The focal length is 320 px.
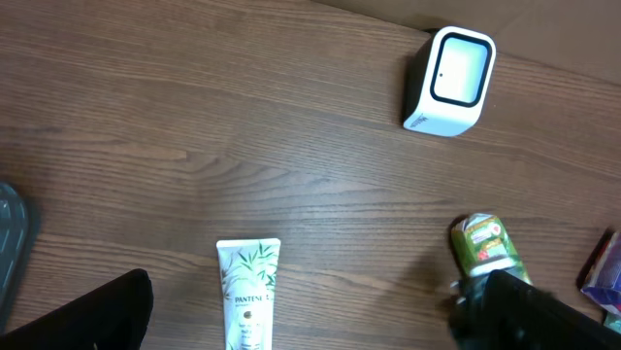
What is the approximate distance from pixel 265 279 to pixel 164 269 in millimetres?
120

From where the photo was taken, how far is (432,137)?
1.530 feet

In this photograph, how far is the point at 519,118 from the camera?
0.50 metres

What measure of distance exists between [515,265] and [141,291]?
45.5 centimetres

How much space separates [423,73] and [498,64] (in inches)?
7.59

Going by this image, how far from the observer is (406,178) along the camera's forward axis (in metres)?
0.45

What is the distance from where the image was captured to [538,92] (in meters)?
0.52

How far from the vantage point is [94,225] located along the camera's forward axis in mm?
365

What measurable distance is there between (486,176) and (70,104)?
573mm

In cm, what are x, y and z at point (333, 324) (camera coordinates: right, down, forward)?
(2.6, 18.9, 40.1)

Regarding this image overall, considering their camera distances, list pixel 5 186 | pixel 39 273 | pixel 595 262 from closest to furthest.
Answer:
pixel 5 186 < pixel 39 273 < pixel 595 262

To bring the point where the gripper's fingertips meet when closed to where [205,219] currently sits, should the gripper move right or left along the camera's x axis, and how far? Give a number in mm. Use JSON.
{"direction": "left", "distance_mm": 132}

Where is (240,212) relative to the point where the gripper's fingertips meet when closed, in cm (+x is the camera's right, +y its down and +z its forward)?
(-9.1, 1.2, 30.4)

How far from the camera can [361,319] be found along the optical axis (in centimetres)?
40.9

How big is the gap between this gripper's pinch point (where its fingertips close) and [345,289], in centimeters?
33.8

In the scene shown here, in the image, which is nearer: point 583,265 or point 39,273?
point 39,273

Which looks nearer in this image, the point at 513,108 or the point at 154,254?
the point at 154,254

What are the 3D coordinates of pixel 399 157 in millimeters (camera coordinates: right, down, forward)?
(124, -26, 451)

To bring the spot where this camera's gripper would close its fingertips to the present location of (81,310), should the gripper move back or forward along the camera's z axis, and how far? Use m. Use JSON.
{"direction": "back", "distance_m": 0.026}

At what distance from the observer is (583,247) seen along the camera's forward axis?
19.31 inches

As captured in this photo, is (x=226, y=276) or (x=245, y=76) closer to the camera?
(x=226, y=276)

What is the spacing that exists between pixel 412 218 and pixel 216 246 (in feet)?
0.87

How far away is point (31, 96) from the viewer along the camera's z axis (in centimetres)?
37.2

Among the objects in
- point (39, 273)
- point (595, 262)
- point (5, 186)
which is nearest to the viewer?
point (5, 186)

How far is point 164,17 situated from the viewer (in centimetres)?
41.5

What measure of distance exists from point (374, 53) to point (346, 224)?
0.831 feet

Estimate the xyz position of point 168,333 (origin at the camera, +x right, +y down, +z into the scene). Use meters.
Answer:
(-0.168, 0.183, 0.364)
